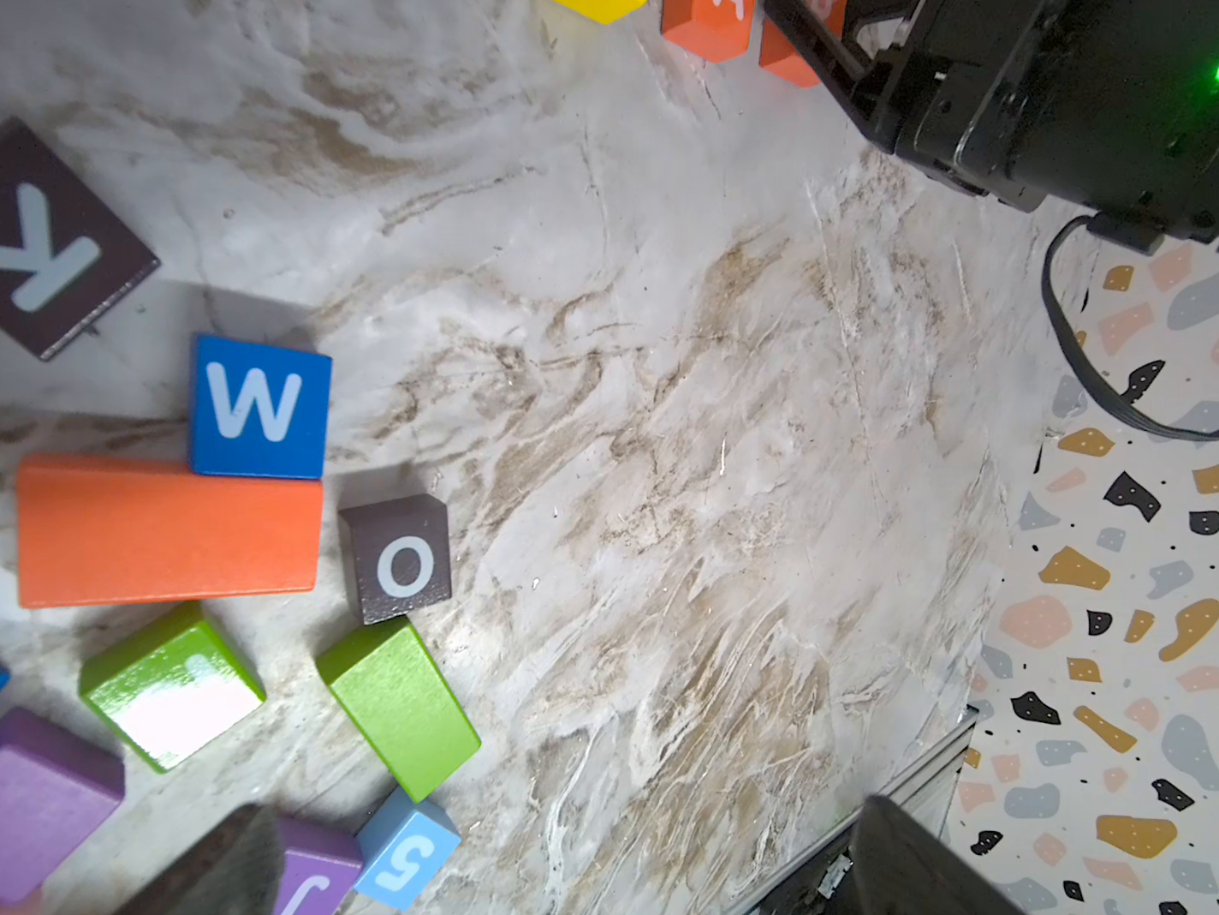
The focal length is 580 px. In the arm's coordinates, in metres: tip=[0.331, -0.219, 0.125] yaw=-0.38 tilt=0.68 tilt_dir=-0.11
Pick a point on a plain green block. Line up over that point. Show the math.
Plain green block: at (380, 673)
Where the gripper would land: (365, 607)
Gap right in the image ≈ 0.002 m
Gap up in the image ≈ -0.022 m
Image right, in the arm's axes = (cos(yaw), sin(yaw)) = (cos(-0.38), sin(-0.38)) = (0.929, -0.371)
Image up, in the arm's axes = (-sin(yaw), cos(yaw)) = (0.371, 0.929)
Move = gap right × image right + gap up × image up = 0.002 × (0.929, -0.371) + (-0.022) × (0.371, 0.929) = (-0.006, -0.021) m
Goal = tip + move = (0.331, -0.219) + (-0.006, -0.021) = (0.325, -0.240) m
Distance to move = √((-0.006)² + (-0.021)²) = 0.022 m
Lined up already (within 0.02 m)? 0.022 ≥ 0.02, so no
